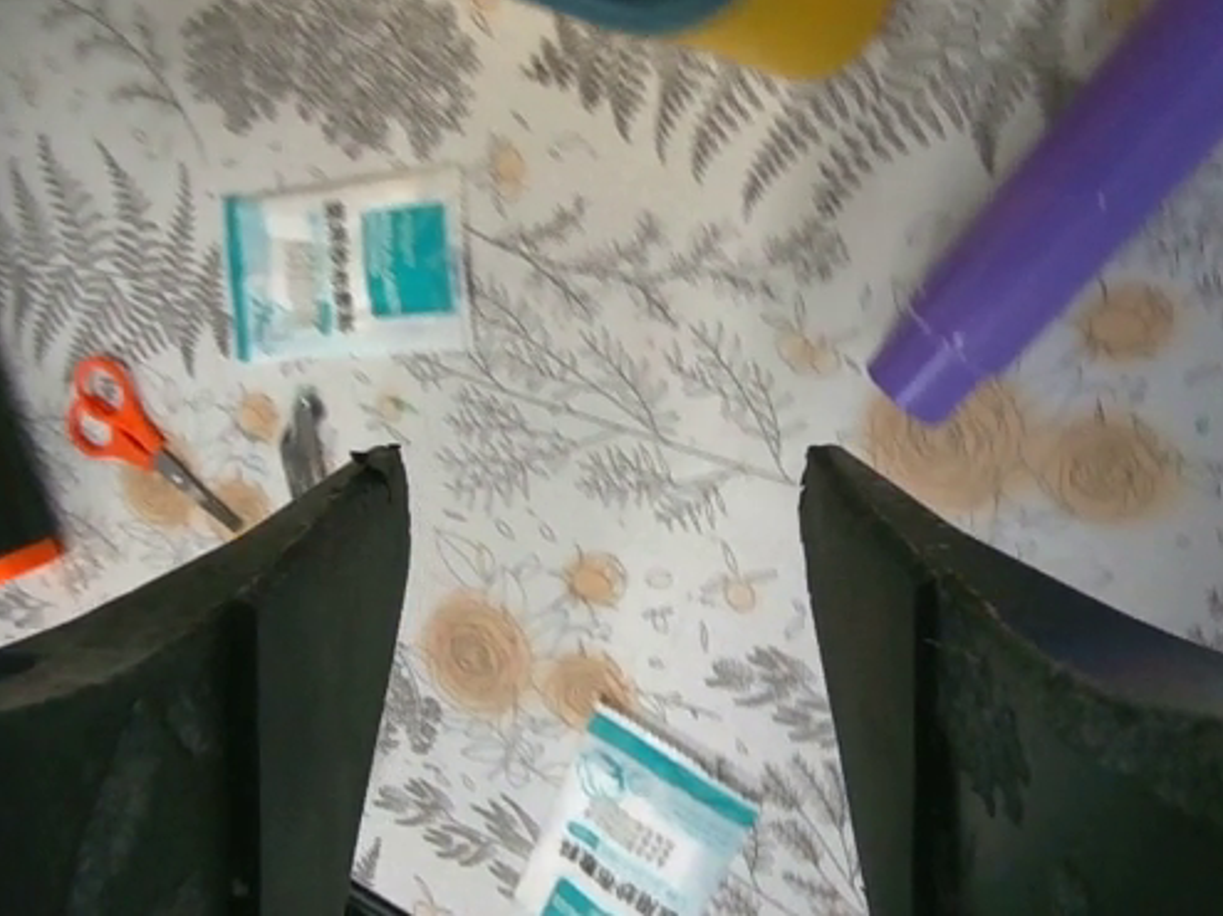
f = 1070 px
Would you mind estimating how wide the gauze dressing sachet at x=347, y=271 is, in cm? Tell me briefly.
Looks like 5.8cm.

